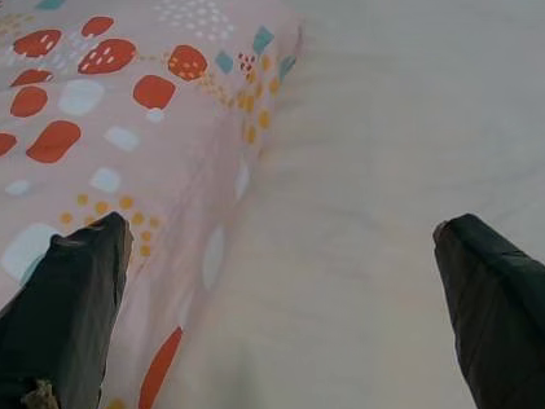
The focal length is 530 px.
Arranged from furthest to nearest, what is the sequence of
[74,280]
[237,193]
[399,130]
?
[399,130] → [237,193] → [74,280]

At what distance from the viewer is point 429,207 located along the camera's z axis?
440 mm

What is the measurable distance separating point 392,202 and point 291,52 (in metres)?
0.182

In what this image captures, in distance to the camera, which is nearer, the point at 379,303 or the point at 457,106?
the point at 379,303

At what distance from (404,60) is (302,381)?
0.369m

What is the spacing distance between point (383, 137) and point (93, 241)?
17.01 inches

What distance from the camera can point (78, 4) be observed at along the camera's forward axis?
15.89 inches

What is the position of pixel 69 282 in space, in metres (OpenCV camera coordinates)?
(-0.030, 0.012, 0.076)

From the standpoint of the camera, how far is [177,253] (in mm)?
312

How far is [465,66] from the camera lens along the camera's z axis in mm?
559

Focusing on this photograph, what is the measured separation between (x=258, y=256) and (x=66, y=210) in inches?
6.98

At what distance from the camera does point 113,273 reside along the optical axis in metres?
0.097

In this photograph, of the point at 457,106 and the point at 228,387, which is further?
the point at 457,106

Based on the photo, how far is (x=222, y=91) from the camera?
1.243 ft

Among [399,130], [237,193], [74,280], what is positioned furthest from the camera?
[399,130]

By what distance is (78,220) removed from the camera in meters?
0.270

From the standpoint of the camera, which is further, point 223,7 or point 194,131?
point 223,7

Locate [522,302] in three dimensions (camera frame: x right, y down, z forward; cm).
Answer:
(3.5, 1.4, 7.8)

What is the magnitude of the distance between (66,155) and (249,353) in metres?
0.179

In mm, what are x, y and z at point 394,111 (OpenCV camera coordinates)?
(118, -91, 517)

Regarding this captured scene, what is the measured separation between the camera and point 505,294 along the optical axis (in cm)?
8.2

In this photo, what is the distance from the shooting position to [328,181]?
46.1cm

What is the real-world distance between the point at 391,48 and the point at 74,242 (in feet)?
1.813
